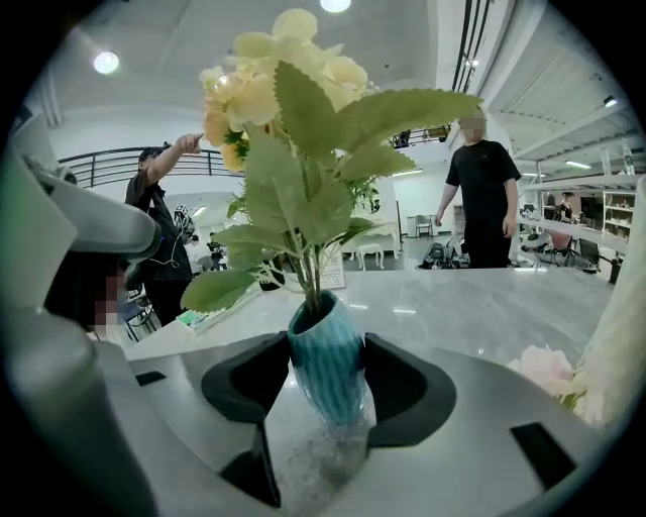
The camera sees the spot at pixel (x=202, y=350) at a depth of 20.8cm.
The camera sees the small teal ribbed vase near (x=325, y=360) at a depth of 8.0cm.
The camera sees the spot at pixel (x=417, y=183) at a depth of 430.6cm.
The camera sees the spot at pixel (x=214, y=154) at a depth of 328.7cm.
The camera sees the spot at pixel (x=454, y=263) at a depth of 178.1cm.
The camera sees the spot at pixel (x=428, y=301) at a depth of 26.2cm.
